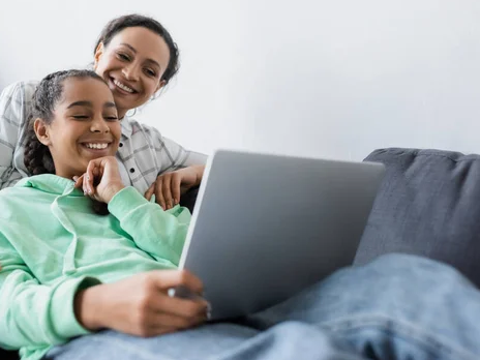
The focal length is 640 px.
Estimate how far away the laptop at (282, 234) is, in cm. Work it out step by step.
Endpoints: (187, 234), (362, 234)
Real span: about 24.2 cm
Span in the image = 362 - 187 = 175 px
Depth = focal length * real span / span in the image = 640 * 24.2 / 175 = 88.5 cm
